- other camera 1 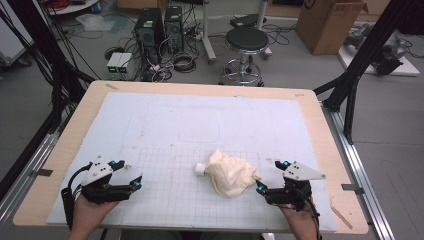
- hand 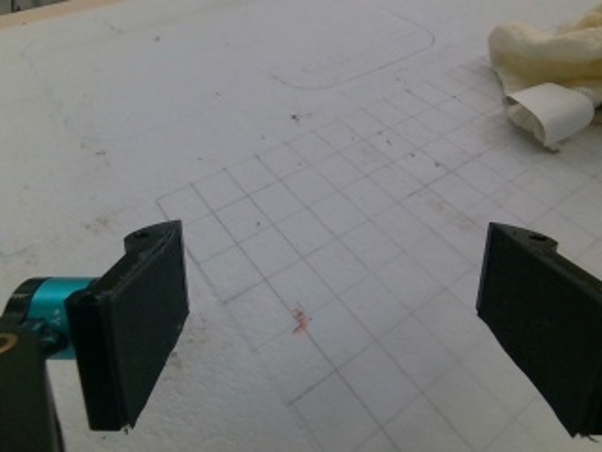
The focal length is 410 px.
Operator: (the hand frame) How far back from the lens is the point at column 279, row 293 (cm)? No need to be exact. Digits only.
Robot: 17
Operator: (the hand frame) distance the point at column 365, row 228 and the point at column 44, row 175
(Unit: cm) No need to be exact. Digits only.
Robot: 17
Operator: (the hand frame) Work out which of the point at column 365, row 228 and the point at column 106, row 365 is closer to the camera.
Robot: point at column 106, row 365
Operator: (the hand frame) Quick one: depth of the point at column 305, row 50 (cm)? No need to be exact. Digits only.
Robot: 31
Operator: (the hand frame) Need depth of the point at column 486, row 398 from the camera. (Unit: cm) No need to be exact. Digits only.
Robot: 14
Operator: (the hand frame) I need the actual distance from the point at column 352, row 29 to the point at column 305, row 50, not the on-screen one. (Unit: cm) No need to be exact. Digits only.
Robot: 5
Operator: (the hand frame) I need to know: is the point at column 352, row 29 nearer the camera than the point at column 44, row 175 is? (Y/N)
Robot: N
